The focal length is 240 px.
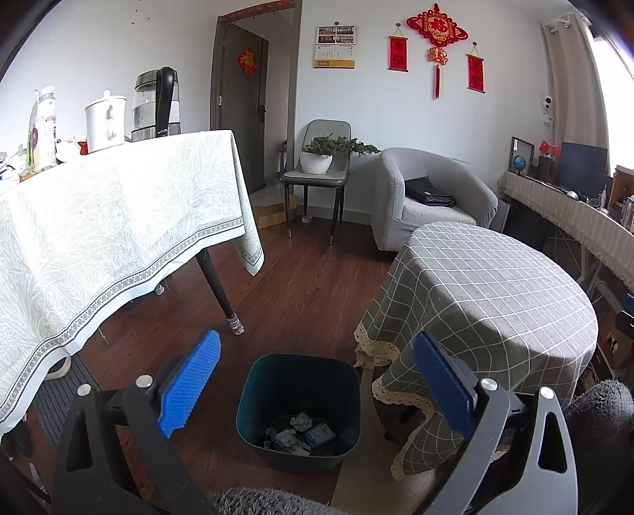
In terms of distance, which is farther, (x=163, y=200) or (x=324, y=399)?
(x=324, y=399)

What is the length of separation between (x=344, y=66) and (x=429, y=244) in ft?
5.759

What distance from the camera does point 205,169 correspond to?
1.633 ft

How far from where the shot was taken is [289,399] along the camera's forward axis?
58.6cm

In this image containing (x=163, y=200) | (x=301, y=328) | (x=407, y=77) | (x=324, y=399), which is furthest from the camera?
(x=407, y=77)

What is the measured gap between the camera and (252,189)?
2.799 m

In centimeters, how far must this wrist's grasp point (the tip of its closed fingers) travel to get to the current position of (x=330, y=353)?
77.7

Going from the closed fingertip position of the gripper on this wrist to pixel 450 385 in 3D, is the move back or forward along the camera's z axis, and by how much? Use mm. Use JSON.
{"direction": "back", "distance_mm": 57}

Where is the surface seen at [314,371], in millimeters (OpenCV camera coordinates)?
(-3, 249, 517)

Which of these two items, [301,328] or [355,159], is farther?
[355,159]

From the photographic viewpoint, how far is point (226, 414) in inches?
23.56

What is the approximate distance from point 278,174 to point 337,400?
3.232m

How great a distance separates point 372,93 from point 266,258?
1441 millimetres

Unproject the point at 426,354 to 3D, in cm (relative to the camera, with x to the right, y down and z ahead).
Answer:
(5.1, 4.2, 9.7)

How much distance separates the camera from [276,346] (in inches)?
34.03

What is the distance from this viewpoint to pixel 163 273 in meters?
0.435

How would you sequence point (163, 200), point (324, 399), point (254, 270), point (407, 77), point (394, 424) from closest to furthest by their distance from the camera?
point (163, 200)
point (394, 424)
point (324, 399)
point (254, 270)
point (407, 77)

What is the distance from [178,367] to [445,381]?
10.5cm

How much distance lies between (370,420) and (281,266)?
945mm

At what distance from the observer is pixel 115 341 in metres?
0.753

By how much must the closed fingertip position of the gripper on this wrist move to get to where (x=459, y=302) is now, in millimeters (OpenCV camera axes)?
(198, 19, 158)

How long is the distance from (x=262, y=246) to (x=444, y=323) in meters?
1.403

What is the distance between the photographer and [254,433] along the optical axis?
447 mm

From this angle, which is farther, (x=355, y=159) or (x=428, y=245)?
(x=355, y=159)

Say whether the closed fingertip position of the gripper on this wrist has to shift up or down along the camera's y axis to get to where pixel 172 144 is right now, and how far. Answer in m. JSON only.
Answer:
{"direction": "up", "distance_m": 0.271}

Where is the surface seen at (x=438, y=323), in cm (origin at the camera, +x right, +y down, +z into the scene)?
(17.0, 8.5, 29.9)

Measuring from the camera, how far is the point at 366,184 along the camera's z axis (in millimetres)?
1800
